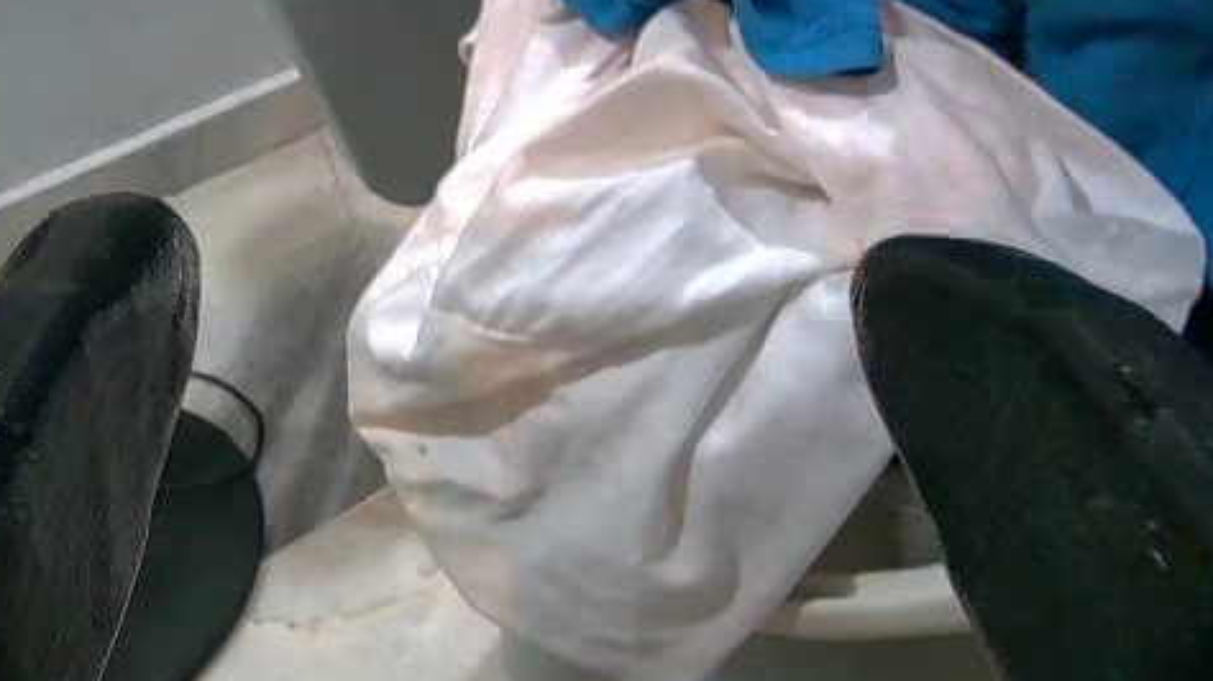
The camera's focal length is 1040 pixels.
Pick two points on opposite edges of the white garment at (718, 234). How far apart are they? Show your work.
Actual span ~ 18.1 cm
Edges: (390, 476), (976, 46)
Span in the image = sqrt((976 - 390)**2 + (476 - 46)**2) = 727 px
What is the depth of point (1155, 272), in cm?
19.3
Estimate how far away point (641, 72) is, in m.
0.220
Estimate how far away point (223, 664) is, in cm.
80.5
